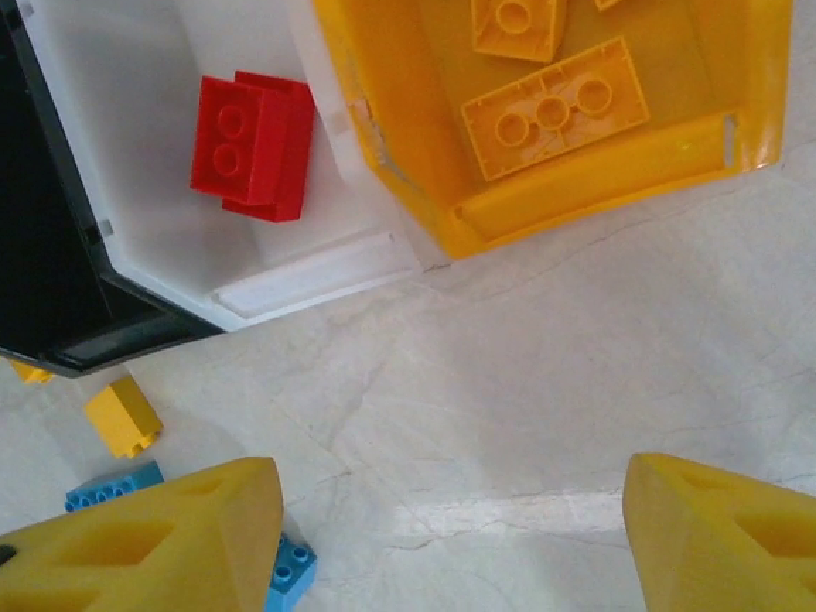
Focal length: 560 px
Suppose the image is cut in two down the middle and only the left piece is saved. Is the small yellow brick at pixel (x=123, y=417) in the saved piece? Yes
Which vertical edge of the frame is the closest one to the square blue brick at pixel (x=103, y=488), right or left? Left
